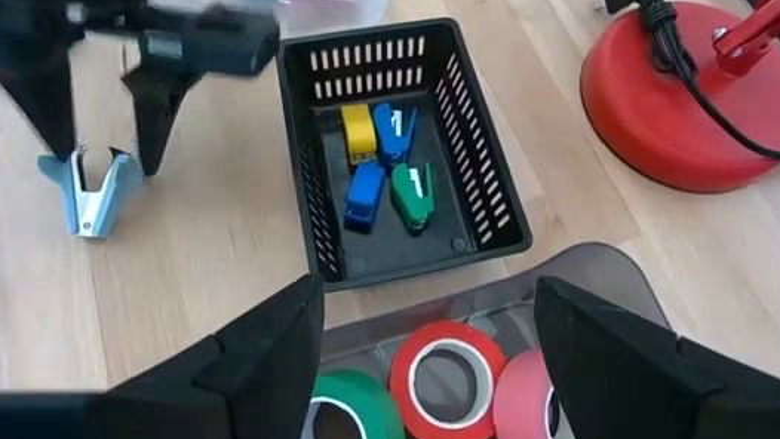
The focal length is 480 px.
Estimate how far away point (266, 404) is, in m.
0.069
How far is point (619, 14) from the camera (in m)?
0.378
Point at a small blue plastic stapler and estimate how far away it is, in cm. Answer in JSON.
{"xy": [364, 196], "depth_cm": 28.1}
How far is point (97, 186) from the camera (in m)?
0.303
